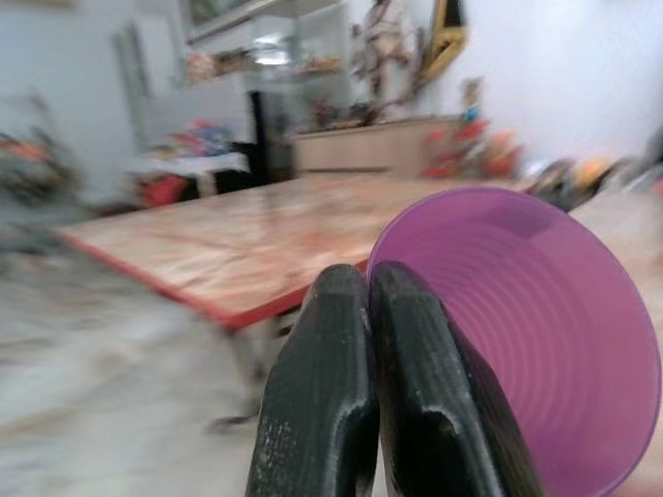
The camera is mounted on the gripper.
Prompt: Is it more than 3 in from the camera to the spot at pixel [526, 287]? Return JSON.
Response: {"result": true}

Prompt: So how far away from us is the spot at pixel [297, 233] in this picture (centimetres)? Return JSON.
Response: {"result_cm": 75.8}

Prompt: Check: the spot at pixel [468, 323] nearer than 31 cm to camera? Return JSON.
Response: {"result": true}

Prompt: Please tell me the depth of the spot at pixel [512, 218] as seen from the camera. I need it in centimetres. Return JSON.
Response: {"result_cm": 12.4}

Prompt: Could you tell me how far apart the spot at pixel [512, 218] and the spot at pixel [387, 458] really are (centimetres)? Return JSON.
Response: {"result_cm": 8.3}

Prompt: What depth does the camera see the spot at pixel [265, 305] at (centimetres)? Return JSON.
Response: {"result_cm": 48.0}

